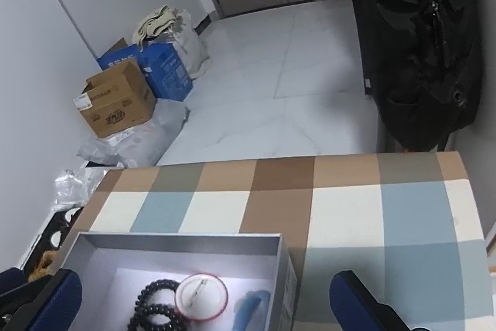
Where in the image can you see the round red-rimmed badge?
Answer:
(202, 297)
